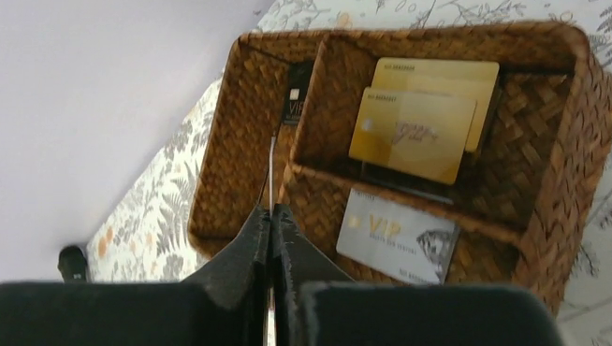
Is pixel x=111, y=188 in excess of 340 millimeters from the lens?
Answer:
Yes.
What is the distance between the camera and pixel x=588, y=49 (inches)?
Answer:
Approximately 6.6 inches.
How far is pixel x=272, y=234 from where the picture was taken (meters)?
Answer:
I'd say 0.113 meters.
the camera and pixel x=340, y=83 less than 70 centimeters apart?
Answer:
Yes.
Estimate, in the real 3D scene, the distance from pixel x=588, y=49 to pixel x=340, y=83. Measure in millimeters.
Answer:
Estimated: 150 millimeters.
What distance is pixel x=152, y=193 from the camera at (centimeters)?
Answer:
About 58.9 centimeters from the camera.
